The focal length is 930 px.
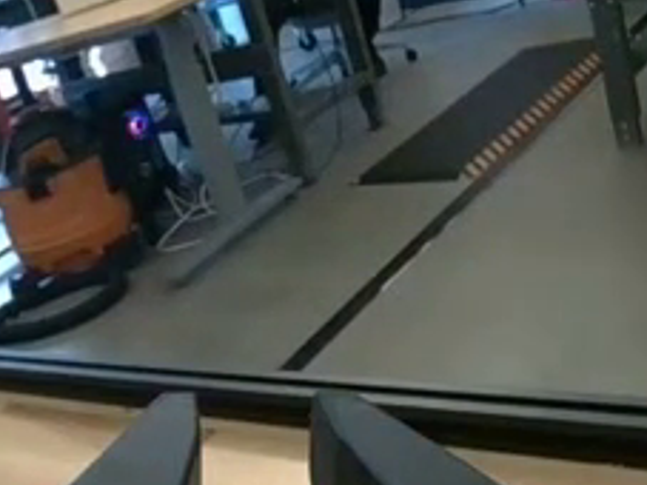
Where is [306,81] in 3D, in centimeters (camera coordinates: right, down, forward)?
(-8.7, -67.4, 397.6)

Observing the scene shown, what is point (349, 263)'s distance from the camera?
277.1 cm

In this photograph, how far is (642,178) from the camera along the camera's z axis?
8.935 feet

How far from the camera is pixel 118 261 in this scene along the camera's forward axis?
10.992 feet

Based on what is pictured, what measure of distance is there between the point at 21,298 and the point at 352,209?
120.6cm

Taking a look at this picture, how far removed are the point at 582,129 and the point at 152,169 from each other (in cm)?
150.8

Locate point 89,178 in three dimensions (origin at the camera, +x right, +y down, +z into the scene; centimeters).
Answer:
(-84.4, -23.0, 327.3)

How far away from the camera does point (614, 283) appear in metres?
2.234

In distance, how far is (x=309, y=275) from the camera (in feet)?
9.156

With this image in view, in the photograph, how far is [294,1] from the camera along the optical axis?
363.0 cm

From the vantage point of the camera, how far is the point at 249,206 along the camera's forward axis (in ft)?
11.116

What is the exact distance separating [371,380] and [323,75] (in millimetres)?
3678

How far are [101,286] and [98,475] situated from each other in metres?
3.197

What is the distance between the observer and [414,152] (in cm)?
352.8

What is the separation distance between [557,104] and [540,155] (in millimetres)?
521

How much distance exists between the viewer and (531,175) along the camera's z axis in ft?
9.809

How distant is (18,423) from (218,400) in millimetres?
142

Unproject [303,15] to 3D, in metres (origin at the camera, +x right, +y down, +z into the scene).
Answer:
(-0.092, -0.874, 3.667)
